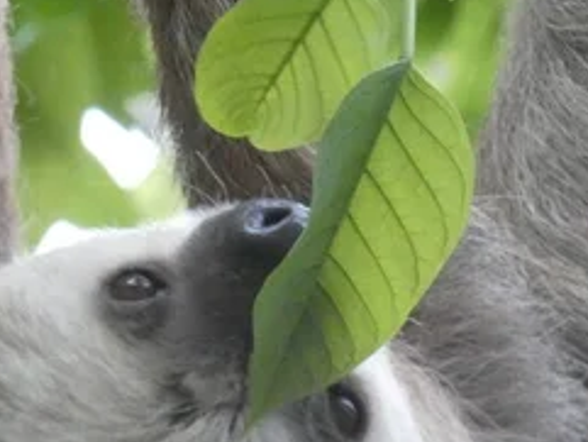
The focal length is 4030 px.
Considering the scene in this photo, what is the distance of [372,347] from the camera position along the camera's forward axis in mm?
3094

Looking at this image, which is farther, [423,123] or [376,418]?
[376,418]

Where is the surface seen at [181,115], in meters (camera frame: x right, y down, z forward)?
(-0.16, -0.15, 5.85)

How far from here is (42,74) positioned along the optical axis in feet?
22.6

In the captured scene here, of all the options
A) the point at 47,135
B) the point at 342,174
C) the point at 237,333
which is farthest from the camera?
the point at 47,135

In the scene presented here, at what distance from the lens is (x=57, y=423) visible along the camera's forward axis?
13.9ft

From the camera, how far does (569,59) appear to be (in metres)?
5.77

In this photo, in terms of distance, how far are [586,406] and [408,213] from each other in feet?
7.42

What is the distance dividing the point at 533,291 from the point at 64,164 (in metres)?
1.53

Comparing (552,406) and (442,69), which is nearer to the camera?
(552,406)

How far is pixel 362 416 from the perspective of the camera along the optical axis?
13.9 ft

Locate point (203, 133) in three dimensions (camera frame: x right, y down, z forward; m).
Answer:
(-0.13, -0.13, 5.78)

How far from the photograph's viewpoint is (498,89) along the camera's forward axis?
231 inches

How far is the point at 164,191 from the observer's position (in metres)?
10.0

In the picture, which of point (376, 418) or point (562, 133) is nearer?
point (376, 418)

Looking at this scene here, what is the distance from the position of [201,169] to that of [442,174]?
2.71 metres

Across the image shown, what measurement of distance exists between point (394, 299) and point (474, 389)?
2.22 meters

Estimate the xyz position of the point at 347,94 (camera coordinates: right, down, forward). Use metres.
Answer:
(0.04, -0.10, 3.26)

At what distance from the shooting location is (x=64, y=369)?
432 cm

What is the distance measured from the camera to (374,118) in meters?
3.06

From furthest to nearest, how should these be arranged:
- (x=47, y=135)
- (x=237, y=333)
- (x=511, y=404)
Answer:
(x=47, y=135), (x=511, y=404), (x=237, y=333)

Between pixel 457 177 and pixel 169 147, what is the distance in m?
2.89

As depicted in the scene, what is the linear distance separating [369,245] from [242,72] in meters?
0.34
